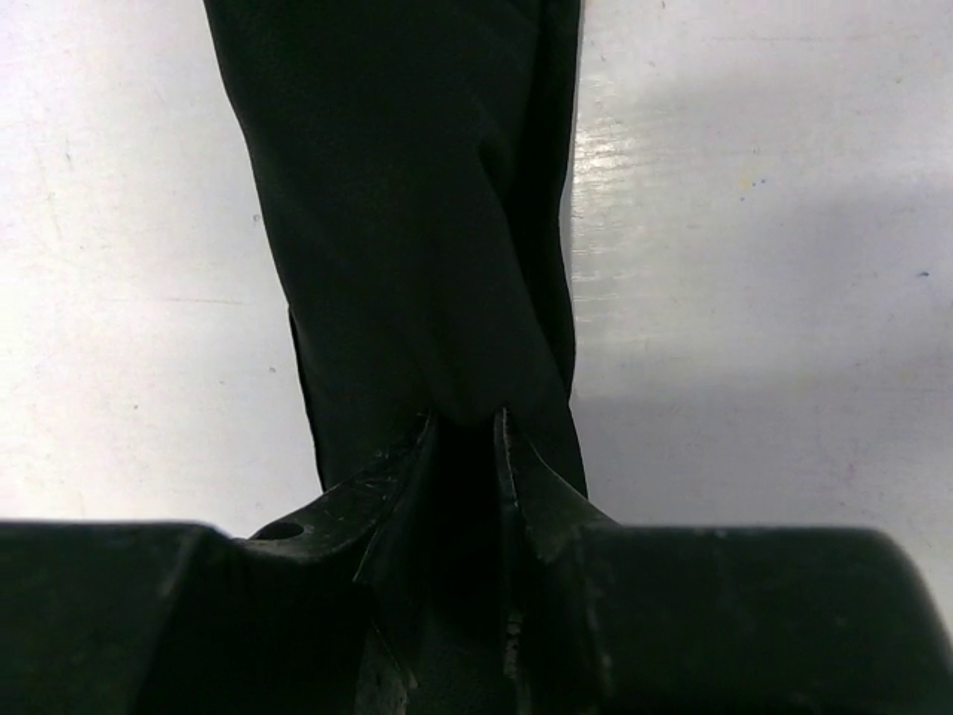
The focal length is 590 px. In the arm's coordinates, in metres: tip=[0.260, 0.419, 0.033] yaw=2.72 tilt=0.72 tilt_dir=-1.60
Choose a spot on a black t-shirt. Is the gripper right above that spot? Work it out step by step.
Black t-shirt: at (404, 224)
Going straight down, the gripper lands at: (467, 427)
Offset right in the image ≈ -0.007 m
Offset up in the image ≈ 0.050 m
Image right, in the arm's axes = (cos(yaw), sin(yaw)) = (cos(2.72), sin(2.72)) = (-0.912, 0.409)
Image up, in the arm's axes = (-sin(yaw), cos(yaw)) = (-0.409, -0.912)
Move = offset right × image right + offset up × image up = -0.007 × (-0.912, 0.409) + 0.050 × (-0.409, -0.912) = (-0.014, -0.048) m
Target = tip + move = (0.260, 0.419) + (-0.014, -0.048) = (0.246, 0.371) m
Distance to move = √((-0.014)² + (-0.048)²) = 0.050 m
Lined up (within 0.02 m)? 0.050 ≥ 0.02, so no
